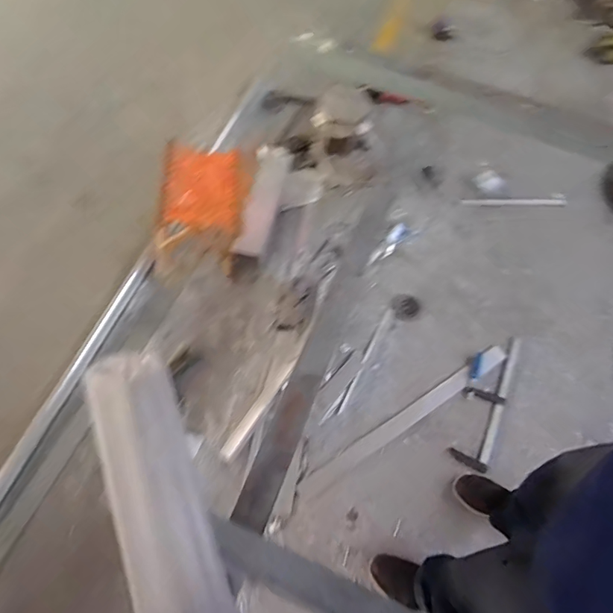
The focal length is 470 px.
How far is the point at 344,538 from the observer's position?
4.289 feet

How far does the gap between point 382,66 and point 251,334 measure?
1.022 meters

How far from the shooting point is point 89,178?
6.318 feet

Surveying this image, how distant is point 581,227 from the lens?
6.279 ft

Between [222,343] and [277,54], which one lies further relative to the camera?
[277,54]

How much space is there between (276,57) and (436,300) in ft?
3.759

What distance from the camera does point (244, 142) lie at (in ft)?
6.255

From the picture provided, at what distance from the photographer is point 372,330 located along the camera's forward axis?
1580mm

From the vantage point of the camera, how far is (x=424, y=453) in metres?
1.413

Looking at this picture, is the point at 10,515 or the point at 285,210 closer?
the point at 10,515

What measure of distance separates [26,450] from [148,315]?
0.540m

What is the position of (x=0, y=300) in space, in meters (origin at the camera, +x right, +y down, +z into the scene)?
(-1.352, -0.028, 2.080)

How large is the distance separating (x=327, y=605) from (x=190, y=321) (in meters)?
0.970

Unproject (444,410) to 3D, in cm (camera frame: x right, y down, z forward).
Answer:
(43.1, 32.6, 147.5)

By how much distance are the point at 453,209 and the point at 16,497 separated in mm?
1736

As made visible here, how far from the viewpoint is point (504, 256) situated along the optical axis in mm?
1886

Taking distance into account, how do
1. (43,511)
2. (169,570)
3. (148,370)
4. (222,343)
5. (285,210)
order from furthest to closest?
(285,210) > (222,343) > (43,511) > (148,370) > (169,570)

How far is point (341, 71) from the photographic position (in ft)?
5.474

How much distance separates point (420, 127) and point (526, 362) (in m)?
1.074

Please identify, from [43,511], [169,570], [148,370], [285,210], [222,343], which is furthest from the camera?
[285,210]

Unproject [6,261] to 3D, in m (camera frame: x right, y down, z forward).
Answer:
(-1.308, -0.197, 2.052)

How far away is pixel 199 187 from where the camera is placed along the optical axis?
1358 mm
